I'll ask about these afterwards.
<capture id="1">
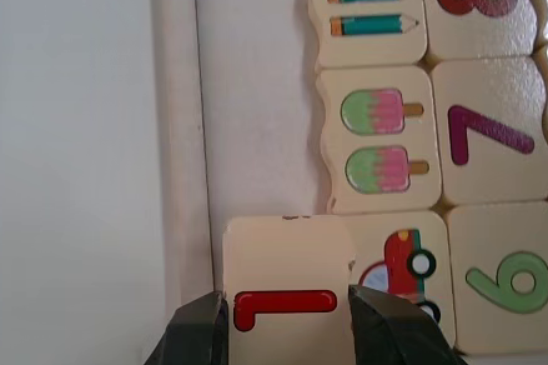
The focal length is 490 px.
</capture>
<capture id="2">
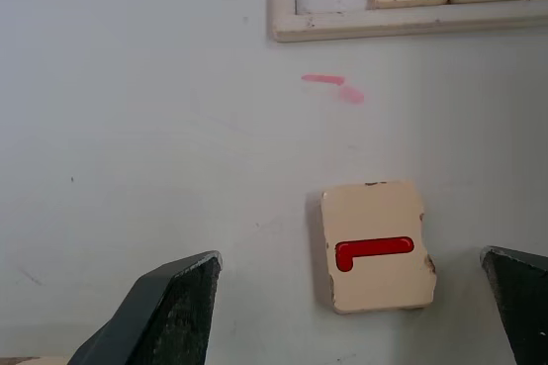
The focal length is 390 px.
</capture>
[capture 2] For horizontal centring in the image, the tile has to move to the left.
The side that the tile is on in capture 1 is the right.
